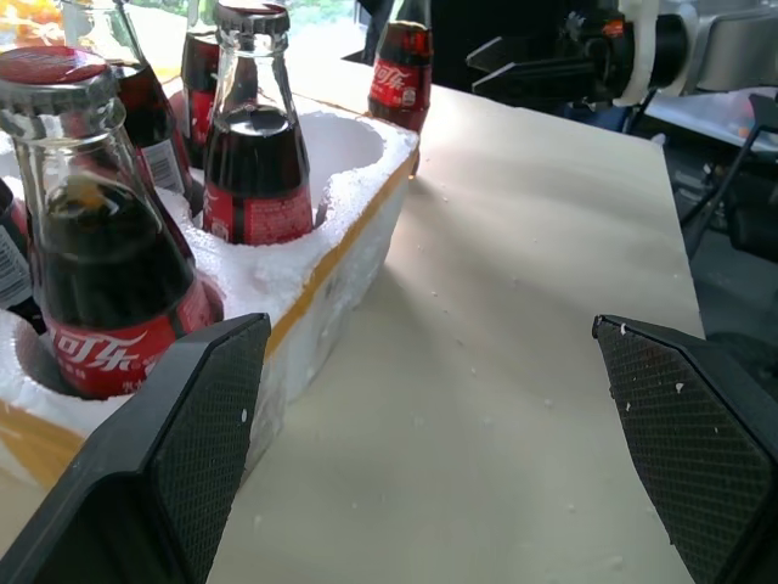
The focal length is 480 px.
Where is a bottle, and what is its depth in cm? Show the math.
Pixel: (258, 189)
Endpoints: (212, 124), (298, 124)
Apparent size = 298 − 212 = 86 px
Physical size ≈ 3.5 cm
Distance from the camera = focal length × physical size ÷ apparent size = 480 × 3.5 ÷ 86 = 19.5 cm
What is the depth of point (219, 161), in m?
0.20
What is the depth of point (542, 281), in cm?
37.6
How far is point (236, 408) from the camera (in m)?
0.08
